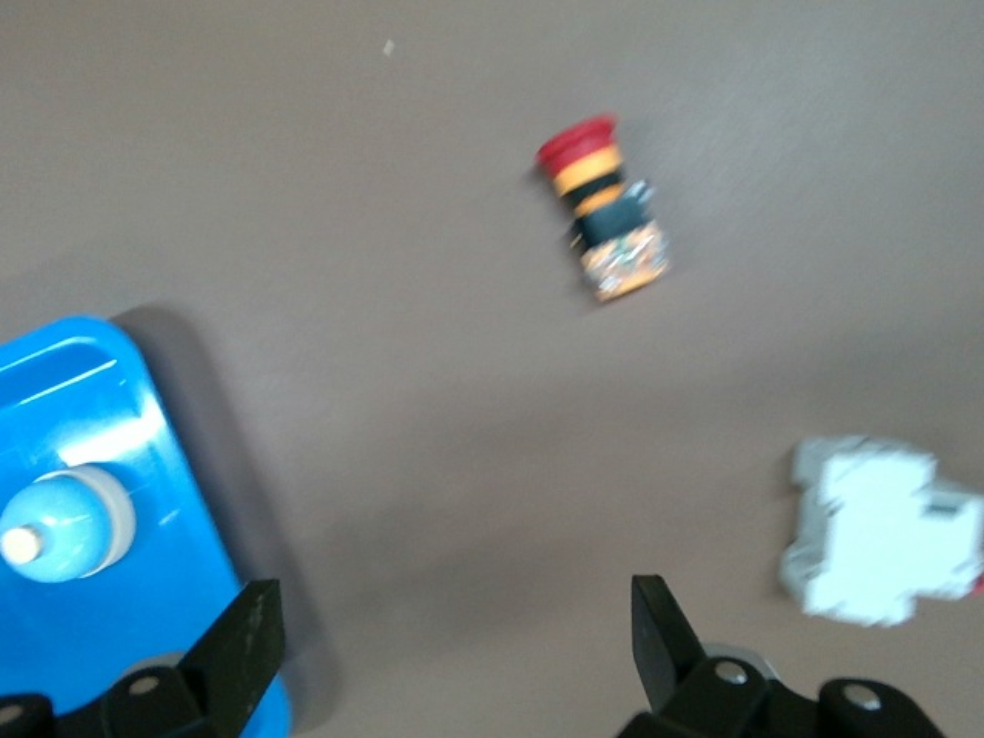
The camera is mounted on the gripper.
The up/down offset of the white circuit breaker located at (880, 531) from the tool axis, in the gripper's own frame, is 2 cm down.
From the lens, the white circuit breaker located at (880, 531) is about 26 cm away.
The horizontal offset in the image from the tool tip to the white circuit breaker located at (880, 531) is 18 cm to the right.
